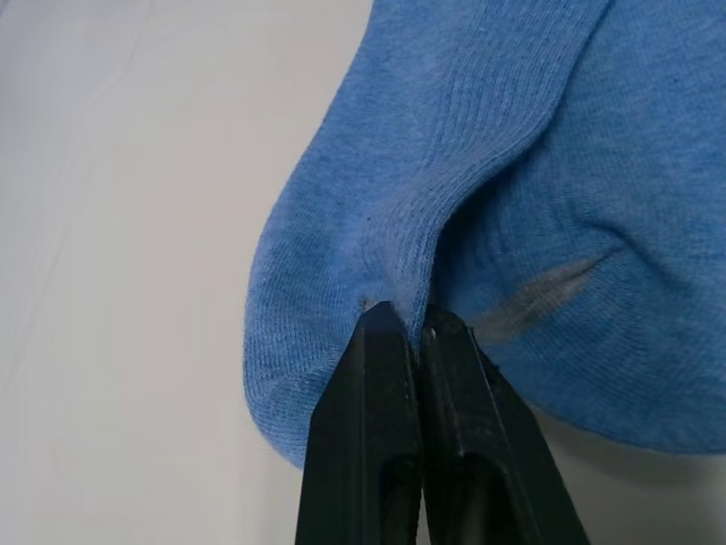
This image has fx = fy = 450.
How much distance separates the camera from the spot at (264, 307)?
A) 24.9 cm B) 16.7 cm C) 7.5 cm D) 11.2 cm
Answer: D
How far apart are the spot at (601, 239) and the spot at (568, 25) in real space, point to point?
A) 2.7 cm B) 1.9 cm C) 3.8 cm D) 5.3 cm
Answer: D
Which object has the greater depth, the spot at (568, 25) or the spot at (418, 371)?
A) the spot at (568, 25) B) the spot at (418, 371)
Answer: A
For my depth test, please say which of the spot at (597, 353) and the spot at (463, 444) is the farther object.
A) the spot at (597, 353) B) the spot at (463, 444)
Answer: A
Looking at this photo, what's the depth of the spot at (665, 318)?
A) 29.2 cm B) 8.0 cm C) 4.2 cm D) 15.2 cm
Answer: B
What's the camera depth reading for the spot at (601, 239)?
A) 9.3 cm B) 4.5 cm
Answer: A
